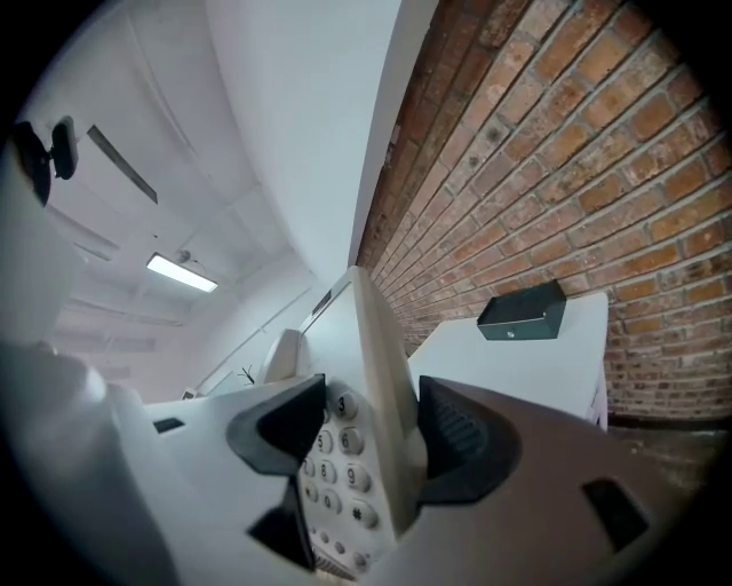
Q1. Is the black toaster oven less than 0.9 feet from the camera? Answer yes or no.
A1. no black toaster oven visible

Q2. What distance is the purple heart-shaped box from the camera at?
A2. not found

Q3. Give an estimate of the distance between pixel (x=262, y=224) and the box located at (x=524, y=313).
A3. about 10.2 feet

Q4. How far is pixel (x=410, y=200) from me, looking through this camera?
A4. about 1.9 feet

